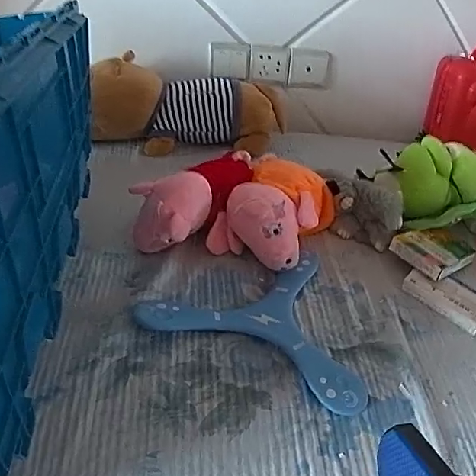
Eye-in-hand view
In a mirrored copy of this image, which would be further left, the pink pig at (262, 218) or the yellow plush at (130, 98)?
a) the yellow plush
b) the pink pig
=> b) the pink pig
If I add a logo on one half, which half keeps it off the yellow plush, left or right?
a) right
b) left
=> a) right
Which of the yellow plush or the pink pig survives longer if the picture is cropped downward from its top?
a) the pink pig
b) the yellow plush
=> a) the pink pig
